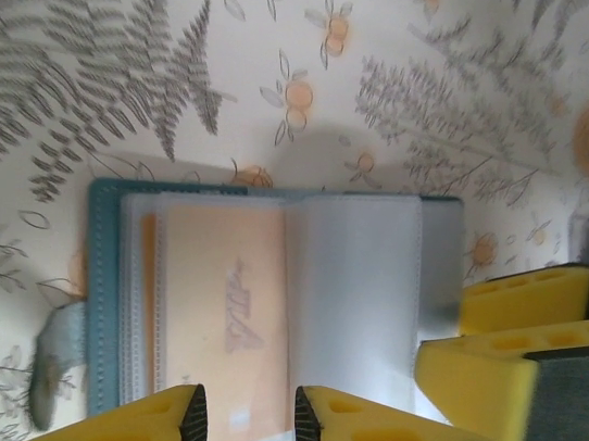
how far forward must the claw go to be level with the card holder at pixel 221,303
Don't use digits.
two inches
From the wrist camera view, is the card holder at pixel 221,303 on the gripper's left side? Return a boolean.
true
